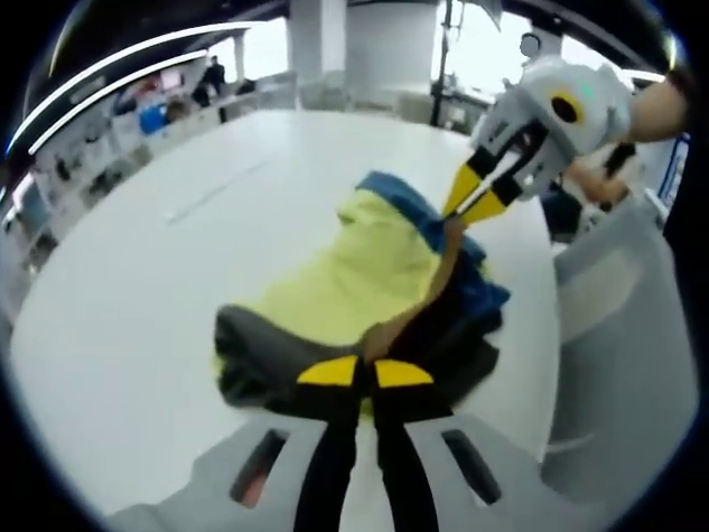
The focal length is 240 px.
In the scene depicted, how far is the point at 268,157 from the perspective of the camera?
18.92 inches

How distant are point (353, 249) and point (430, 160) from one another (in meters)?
0.387

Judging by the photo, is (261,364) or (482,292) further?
(482,292)

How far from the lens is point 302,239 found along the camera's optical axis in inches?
11.37

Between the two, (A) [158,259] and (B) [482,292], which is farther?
(A) [158,259]

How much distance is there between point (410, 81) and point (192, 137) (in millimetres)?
3991

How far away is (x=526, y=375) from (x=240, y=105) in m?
3.017

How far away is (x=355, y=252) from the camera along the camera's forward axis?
0.619ft

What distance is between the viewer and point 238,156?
1.645 ft

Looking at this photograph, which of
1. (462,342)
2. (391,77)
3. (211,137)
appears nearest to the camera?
(462,342)

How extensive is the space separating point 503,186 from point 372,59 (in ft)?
16.859

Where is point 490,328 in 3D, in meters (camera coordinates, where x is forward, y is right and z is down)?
(0.199, 0.131, 0.062)

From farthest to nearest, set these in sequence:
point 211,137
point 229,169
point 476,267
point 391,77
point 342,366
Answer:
point 391,77 > point 211,137 > point 229,169 > point 476,267 > point 342,366

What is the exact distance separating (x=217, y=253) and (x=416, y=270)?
0.796ft

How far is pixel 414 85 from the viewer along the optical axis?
213.8cm

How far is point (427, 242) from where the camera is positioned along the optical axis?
0.194 metres

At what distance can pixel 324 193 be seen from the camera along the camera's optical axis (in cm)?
36.3

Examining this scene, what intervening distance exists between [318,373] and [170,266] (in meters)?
0.291

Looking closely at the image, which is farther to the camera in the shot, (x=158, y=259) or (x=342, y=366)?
(x=158, y=259)

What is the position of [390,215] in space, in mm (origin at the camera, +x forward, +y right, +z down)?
(195, 30, -42)

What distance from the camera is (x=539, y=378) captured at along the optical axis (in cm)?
16.0

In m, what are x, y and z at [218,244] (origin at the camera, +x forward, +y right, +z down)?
(0.283, -0.183, -0.027)

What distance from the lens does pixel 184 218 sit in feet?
1.073
